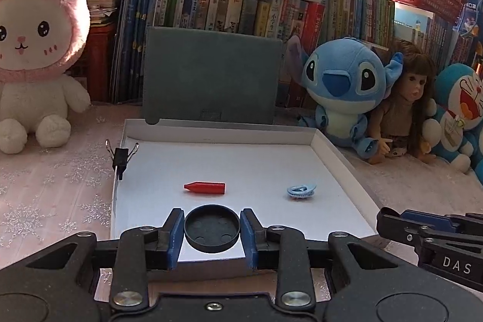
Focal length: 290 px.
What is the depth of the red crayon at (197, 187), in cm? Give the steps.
Actual size ≈ 4.6 cm
Endpoints: (183, 187), (224, 188)
Size in the image = √((224 - 183)² + (188 - 187)²) = 41 px
Depth = focal length × actual size / size in the image = 290 × 4.6 / 41 = 32.5 cm
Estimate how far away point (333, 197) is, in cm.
35.1
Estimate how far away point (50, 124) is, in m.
0.324
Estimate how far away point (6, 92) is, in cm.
30.3
